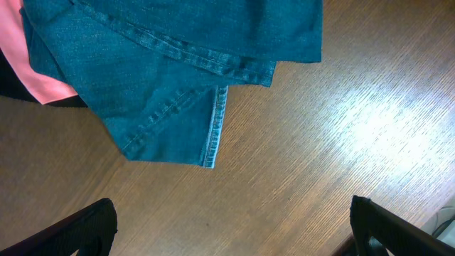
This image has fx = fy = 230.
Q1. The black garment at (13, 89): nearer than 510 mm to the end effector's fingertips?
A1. Yep

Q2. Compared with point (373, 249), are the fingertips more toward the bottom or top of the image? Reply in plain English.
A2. The fingertips are nearer the top of the image than point (373, 249).

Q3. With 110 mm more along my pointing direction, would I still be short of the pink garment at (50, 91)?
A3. Yep

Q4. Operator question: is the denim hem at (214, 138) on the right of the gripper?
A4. Nope

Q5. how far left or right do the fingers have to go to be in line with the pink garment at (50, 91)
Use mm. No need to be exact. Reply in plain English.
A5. 183 mm to the left to line up with the pink garment at (50, 91).

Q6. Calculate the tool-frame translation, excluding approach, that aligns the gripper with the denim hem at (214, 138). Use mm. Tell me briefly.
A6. Shift 15 mm to the left and 60 mm down.

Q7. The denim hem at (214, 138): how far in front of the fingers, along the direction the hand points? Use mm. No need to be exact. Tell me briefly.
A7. Estimated 182 mm.

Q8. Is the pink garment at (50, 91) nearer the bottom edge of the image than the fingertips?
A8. Nope.

